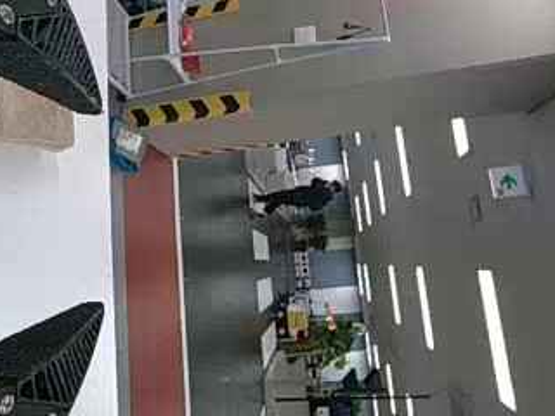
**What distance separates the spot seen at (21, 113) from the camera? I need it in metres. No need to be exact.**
The spot seen at (21, 113) is at a depth of 0.3 m.

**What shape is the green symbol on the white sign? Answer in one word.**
Arrow

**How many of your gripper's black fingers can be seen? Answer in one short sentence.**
Two black gripper fingers can be seen.

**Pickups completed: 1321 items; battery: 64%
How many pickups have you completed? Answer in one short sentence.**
I have completed 1321 pickups.

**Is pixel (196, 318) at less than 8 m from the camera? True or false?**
True

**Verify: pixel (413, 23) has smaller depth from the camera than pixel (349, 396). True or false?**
True

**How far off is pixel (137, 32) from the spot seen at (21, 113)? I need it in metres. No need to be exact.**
The estimated distance from pixel (137, 32) to the spot seen at (21, 113) is 2.4 m.

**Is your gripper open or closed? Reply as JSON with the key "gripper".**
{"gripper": "open"}

